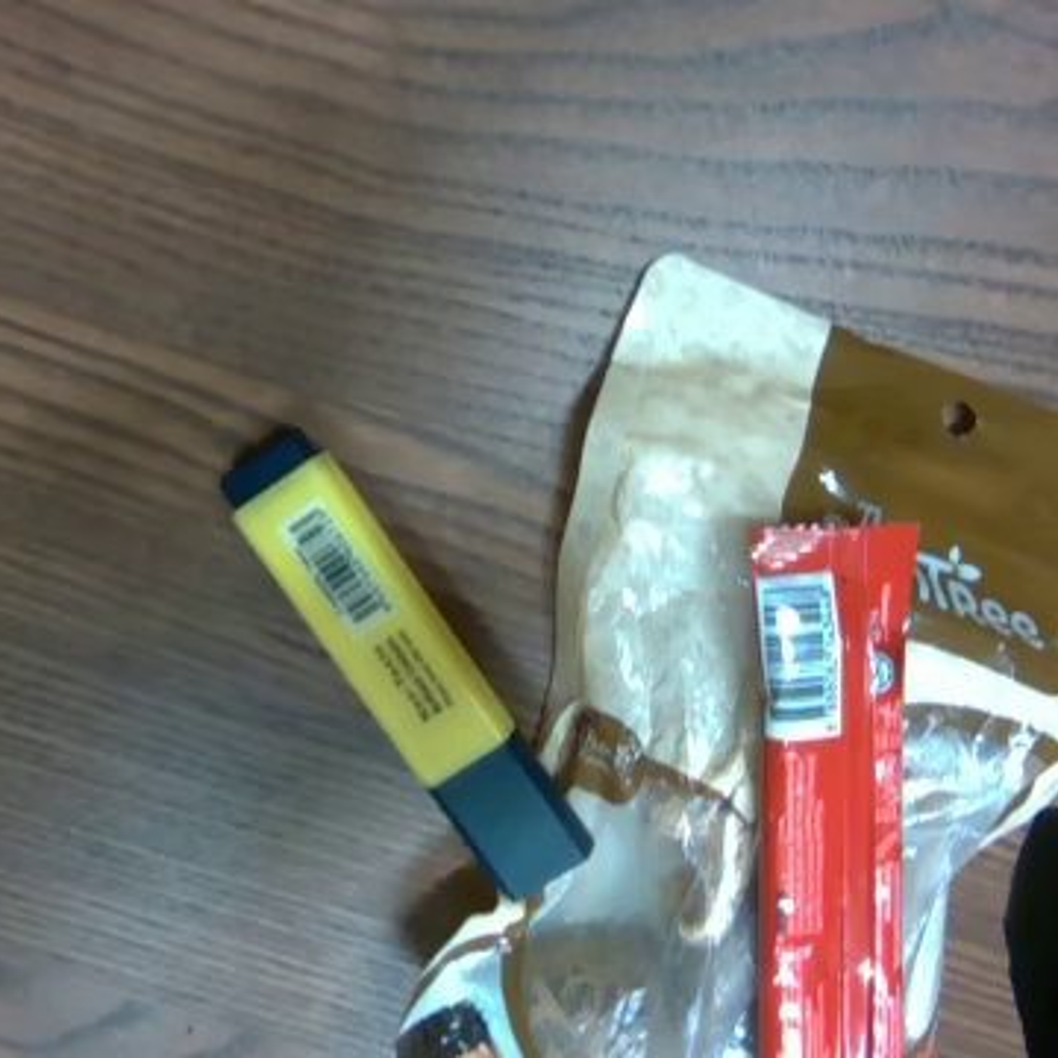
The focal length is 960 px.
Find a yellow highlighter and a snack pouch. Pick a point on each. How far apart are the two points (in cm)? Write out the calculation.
Yellow highlighter: pixel (307, 524), depth: about 20.4 cm
Snack pouch: pixel (771, 421), depth: about 20.3 cm
Difference in the image plane: about 10.1 cm
Depth difference = 20.4 - 20.3 = 0.1 cm
Total distance = sqrt(difference in the image plane^2 + depth difference^2) = sqrt(10.1^2 + 0.1^2) = 10.1 cm
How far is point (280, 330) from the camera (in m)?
0.21
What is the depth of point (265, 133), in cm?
20.3
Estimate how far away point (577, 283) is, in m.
0.21
